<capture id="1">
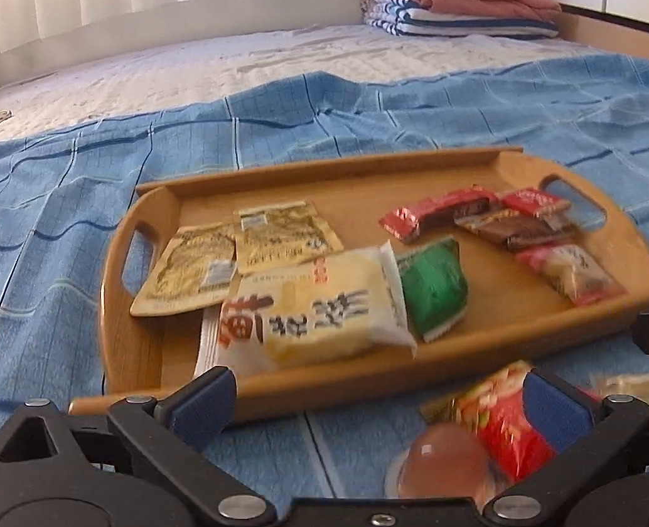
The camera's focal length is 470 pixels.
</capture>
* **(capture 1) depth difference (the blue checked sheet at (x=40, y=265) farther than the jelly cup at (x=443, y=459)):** 6.7 inches
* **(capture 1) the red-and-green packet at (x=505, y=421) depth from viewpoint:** 6.5 inches
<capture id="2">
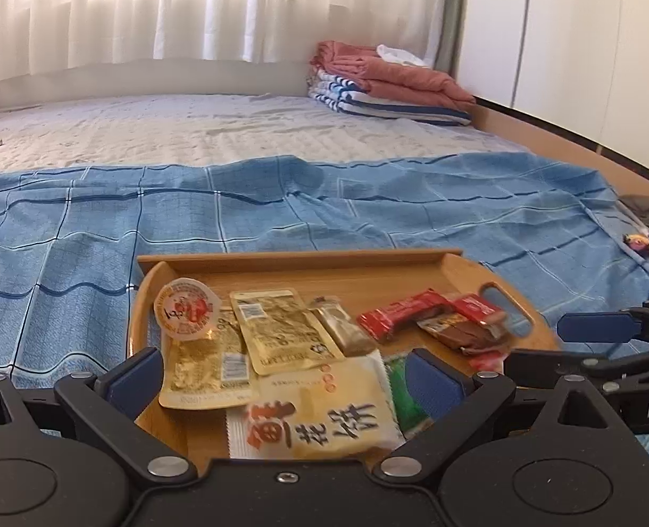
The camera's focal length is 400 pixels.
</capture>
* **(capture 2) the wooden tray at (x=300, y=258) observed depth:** 16.0 inches
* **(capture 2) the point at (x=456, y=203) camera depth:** 24.8 inches
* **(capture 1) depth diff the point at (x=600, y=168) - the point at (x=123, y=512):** 15.0 inches
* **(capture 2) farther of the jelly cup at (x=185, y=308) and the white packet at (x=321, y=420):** The jelly cup
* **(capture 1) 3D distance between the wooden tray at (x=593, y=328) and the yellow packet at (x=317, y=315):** 6.1 inches
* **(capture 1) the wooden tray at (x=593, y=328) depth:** 9.1 inches
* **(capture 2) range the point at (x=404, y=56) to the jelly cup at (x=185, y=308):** 60.9 inches
